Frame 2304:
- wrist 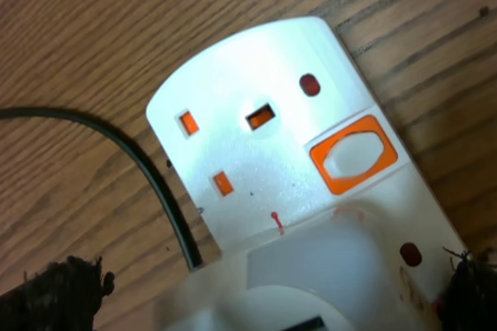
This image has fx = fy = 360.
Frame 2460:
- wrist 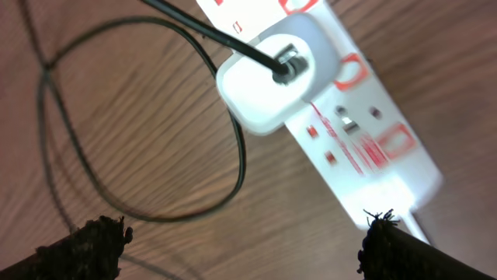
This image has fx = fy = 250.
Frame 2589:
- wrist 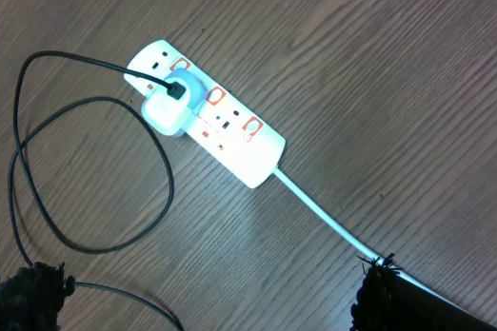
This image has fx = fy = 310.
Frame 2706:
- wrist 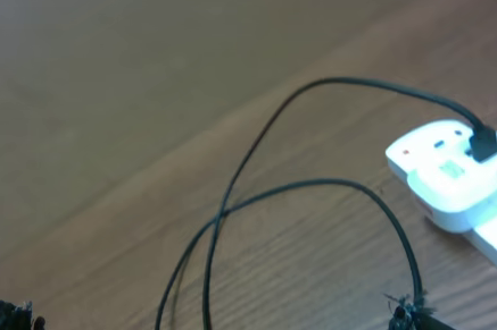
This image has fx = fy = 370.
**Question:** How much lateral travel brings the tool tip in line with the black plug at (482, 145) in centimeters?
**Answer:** right 17.0 cm

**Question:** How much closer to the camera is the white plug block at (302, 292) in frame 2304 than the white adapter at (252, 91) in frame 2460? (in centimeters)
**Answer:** 7.1 cm

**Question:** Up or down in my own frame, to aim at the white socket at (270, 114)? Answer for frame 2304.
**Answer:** up

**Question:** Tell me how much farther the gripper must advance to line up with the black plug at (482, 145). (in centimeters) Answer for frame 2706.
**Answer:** about 15.0 cm

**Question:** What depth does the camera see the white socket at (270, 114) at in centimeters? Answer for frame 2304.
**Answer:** about 10.8 cm

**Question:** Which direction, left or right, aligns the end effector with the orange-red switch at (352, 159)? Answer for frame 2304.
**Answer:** right

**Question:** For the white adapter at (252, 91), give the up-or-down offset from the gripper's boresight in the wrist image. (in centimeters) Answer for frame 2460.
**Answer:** up 3.6 cm

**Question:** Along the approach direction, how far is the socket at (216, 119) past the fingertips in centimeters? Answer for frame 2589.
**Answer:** about 26.2 cm

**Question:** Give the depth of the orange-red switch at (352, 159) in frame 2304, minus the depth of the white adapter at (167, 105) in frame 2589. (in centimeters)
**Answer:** -21.7 cm

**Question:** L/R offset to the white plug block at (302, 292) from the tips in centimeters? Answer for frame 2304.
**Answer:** right 0.6 cm

